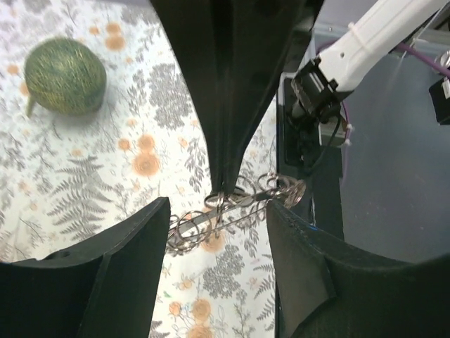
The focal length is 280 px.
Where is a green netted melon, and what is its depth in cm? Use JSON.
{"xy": [65, 74], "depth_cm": 40.1}
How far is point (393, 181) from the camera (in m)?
0.541
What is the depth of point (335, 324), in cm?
6.6
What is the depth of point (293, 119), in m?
0.531
